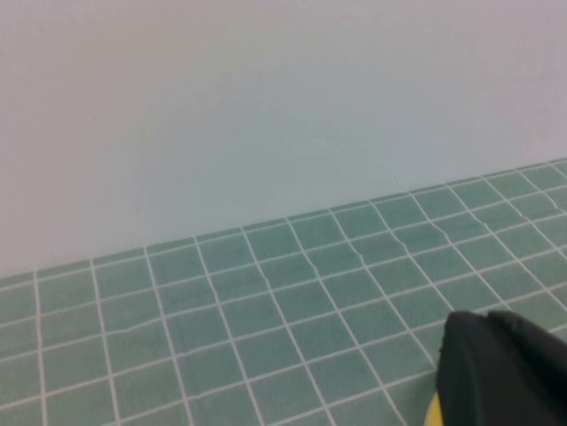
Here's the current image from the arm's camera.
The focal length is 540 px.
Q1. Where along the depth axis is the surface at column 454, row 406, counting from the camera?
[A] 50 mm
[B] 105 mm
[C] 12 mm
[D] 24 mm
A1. B

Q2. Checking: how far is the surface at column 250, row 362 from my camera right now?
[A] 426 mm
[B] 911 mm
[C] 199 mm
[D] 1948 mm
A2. A

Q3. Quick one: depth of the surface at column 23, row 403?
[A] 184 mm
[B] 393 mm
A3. B

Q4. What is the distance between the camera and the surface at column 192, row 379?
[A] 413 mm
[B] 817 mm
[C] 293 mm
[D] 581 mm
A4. A

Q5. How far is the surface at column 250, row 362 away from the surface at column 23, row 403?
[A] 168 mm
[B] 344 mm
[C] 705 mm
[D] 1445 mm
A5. A

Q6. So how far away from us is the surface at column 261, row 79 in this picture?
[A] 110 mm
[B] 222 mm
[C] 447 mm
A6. C

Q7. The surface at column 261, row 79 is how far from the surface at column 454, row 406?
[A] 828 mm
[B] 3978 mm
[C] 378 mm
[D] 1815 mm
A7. C

